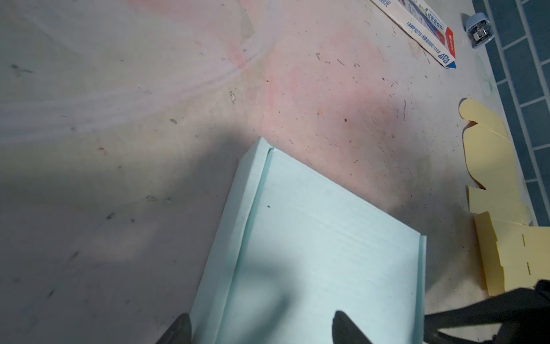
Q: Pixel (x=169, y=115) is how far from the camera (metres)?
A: Roughly 0.137 metres from the viewpoint.
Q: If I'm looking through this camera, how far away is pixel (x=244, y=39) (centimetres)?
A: The camera is 18.4 centimetres from pixel (x=244, y=39).
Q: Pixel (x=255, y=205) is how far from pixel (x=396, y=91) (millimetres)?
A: I'd say 265 millimetres.
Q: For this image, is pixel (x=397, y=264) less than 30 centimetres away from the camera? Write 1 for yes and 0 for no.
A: 1
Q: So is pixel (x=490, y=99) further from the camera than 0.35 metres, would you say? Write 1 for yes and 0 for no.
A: 1
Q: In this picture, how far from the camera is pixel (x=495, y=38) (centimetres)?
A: It's 57.7 centimetres away.
